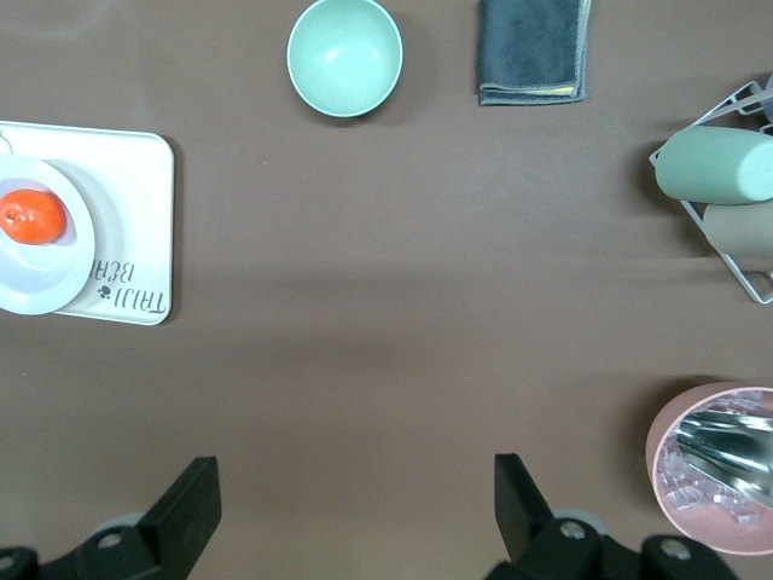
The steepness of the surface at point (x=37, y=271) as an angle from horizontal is 1°.
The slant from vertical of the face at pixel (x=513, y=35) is 89°.
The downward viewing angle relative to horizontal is 79°.
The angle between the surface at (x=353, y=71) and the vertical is 89°.
